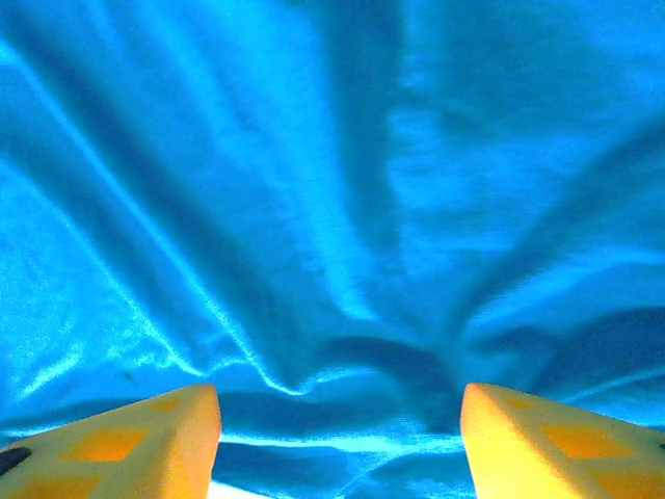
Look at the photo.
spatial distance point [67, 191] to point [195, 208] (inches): 3.9
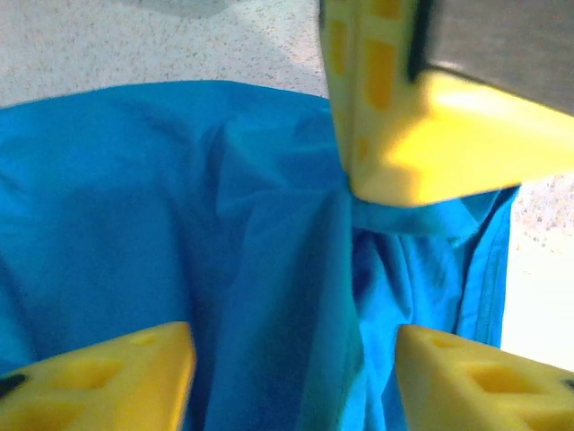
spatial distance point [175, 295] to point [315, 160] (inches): 5.4
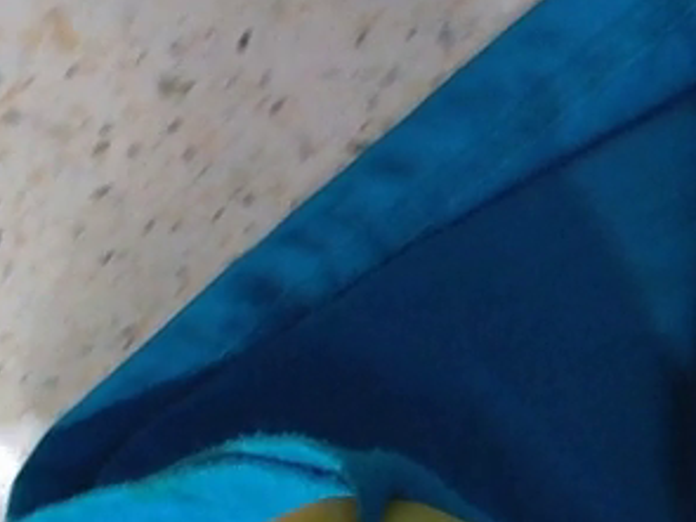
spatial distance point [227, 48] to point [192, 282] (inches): 1.7
